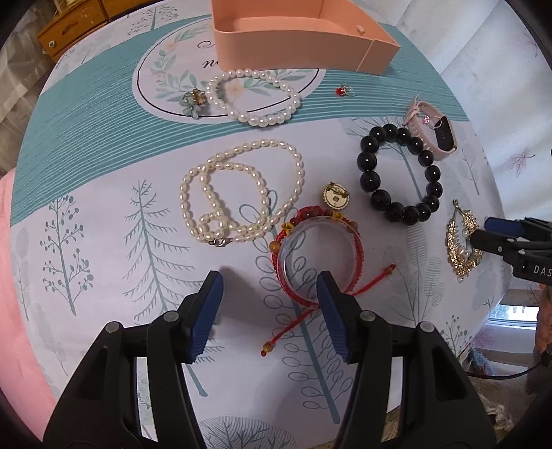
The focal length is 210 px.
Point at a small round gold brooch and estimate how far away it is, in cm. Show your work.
Position in the image: (335, 197)
Edge pixels: (324, 189), (348, 204)
Span in pixels = sqrt((348 - 324)^2 + (204 - 189)^2) = 28 px
Real span ≈ 2.0 cm
Distance from the camera = focal length * real span / span in pixels = 210 * 2.0 / 28 = 15.0 cm
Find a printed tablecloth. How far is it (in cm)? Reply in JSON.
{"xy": [103, 276], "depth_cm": 11.8}
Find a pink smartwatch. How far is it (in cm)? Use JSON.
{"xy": [438, 133], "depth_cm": 16.4}
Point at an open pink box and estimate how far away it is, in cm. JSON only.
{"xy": [296, 48], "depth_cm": 13.9}
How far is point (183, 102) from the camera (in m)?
0.137
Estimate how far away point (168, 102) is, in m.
0.148
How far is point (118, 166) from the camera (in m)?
0.134
